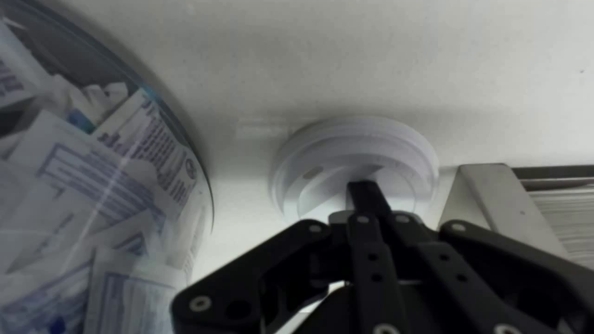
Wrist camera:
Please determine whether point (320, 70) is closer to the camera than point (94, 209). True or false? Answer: false
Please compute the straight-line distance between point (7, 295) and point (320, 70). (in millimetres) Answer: 121
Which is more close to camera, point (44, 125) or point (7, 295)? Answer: point (7, 295)
